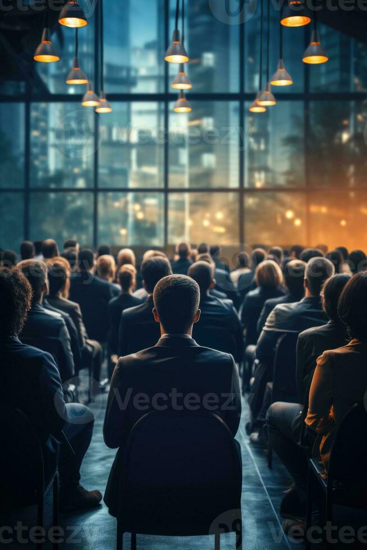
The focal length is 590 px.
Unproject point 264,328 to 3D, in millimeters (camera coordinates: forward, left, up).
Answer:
(3996, -551, -360)

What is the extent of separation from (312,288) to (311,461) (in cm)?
133

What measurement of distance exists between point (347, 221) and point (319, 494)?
11.1 metres

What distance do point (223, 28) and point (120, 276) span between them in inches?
396

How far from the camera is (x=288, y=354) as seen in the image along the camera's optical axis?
3686 millimetres

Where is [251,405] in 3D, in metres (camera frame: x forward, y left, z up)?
(4.37, -0.51, -0.97)

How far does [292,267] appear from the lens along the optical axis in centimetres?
425

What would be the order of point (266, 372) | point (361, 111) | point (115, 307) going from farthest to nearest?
point (361, 111)
point (115, 307)
point (266, 372)

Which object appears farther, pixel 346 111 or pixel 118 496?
pixel 346 111

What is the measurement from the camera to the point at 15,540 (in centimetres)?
284

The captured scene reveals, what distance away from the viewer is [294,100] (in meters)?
13.2

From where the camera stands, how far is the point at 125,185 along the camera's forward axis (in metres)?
13.5

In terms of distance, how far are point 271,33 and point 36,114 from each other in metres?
5.67

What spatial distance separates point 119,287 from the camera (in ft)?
19.5

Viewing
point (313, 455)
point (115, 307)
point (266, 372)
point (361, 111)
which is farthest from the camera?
point (361, 111)

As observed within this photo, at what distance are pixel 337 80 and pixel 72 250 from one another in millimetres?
8833

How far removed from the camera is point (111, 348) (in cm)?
564

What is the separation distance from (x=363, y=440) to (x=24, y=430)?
1236 mm

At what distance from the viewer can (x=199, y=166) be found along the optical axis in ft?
44.2

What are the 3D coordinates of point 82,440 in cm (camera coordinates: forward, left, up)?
(319, 55, -90)

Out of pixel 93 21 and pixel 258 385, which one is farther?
pixel 93 21

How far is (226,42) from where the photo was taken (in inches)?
530

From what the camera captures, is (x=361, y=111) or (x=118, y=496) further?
(x=361, y=111)
